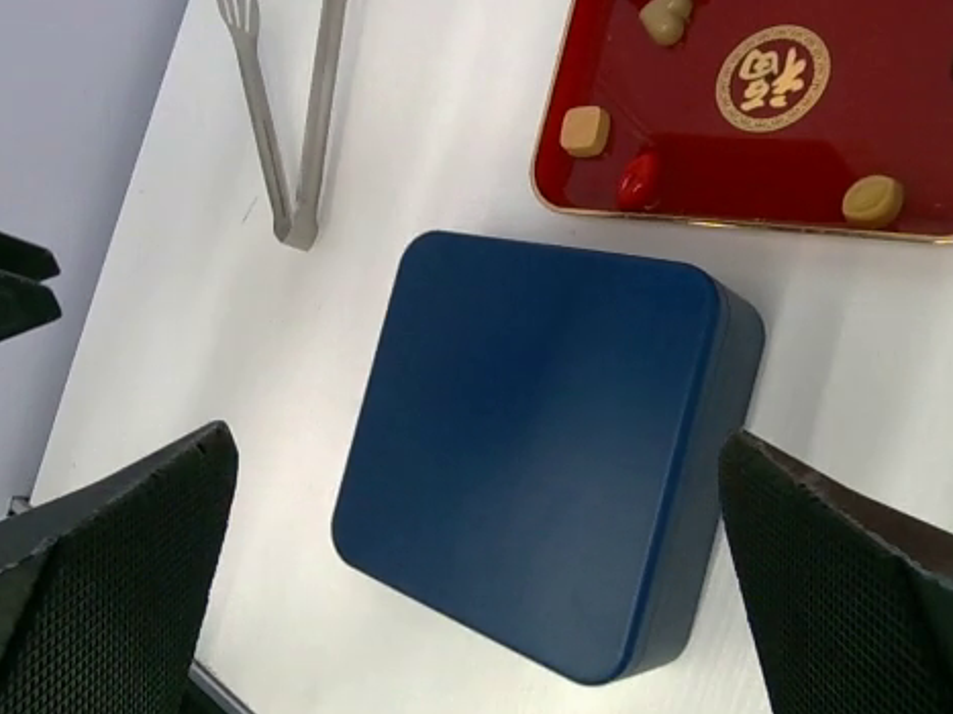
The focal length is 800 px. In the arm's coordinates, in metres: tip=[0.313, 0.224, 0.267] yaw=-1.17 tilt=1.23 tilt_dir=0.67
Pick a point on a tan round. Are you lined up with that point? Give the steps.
Tan round: at (874, 202)
Spot straight below the gripper: (823, 516)
Gap right in the picture ≈ 0.040 m
Gap up in the picture ≈ 0.130 m
Picture right, in the arm's axes = (cos(yaw), sin(yaw)) = (cos(-1.17), sin(-1.17)) = (0.390, -0.921)
Picture up, in the arm's axes = (-sin(yaw), cos(yaw)) = (0.921, 0.390)
Move = gap right * picture right + gap up * picture up = 0.040 * (0.390, -0.921) + 0.130 * (0.921, 0.390) = (0.135, 0.014) m
Target = tip + move = (0.313, 0.224) + (0.135, 0.014) = (0.448, 0.238) m
Length of the move = sqrt(0.135^2 + 0.014^2) = 0.136 m
Lined up (within 0.02 m)? 0.136 >= 0.02, so no
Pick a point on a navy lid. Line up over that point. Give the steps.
Navy lid: at (533, 396)
Spot straight below the gripper: (823, 516)
Gap right in the picture ≈ -0.106 m
Gap up in the picture ≈ 0.055 m
Picture right, in the arm's axes = (cos(yaw), sin(yaw)) = (cos(-1.17), sin(-1.17)) = (0.390, -0.921)
Picture up, in the arm's axes = (-sin(yaw), cos(yaw)) = (0.921, 0.390)
Move = gap right * picture right + gap up * picture up = -0.106 * (0.390, -0.921) + 0.055 * (0.921, 0.390) = (0.009, 0.119) m
Target = tip + move = (0.313, 0.224) + (0.009, 0.119) = (0.322, 0.343) m
Length of the move = sqrt(0.009^2 + 0.119^2) = 0.119 m
Lined up to begin with (within 0.02 m)? 0.119 >= 0.02, so no
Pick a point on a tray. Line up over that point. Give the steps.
Tray: at (874, 19)
Spot straight below the gripper: (823, 516)
Gap right in the picture ≈ 0.049 m
Gap up in the picture ≈ 0.226 m
Picture right, in the arm's axes = (cos(yaw), sin(yaw)) = (cos(-1.17), sin(-1.17)) = (0.390, -0.921)
Picture up, in the arm's axes = (-sin(yaw), cos(yaw)) = (0.921, 0.390)
Move = gap right * picture right + gap up * picture up = 0.049 * (0.390, -0.921) + 0.226 * (0.921, 0.390) = (0.227, 0.043) m
Target = tip + move = (0.313, 0.224) + (0.227, 0.043) = (0.540, 0.267) m
Length of the move = sqrt(0.227^2 + 0.043^2) = 0.231 m
Lined up to begin with (within 0.02 m)? 0.231 >= 0.02, so no
